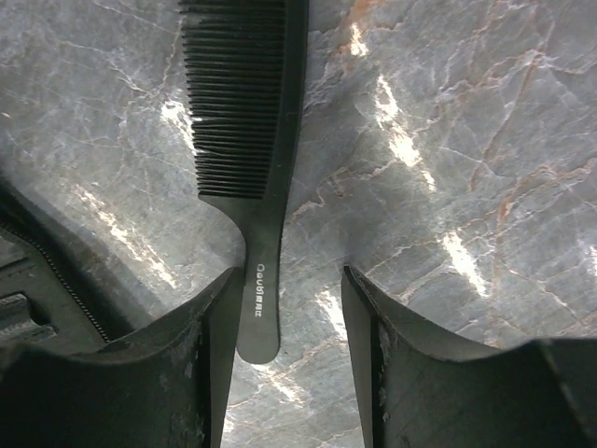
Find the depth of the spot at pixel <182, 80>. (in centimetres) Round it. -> 11 cm
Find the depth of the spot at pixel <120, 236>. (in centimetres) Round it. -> 14 cm
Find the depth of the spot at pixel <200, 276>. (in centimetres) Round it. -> 15 cm
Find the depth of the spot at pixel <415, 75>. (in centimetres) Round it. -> 11 cm
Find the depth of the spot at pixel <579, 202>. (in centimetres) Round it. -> 14 cm
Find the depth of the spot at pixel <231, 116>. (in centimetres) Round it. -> 12 cm
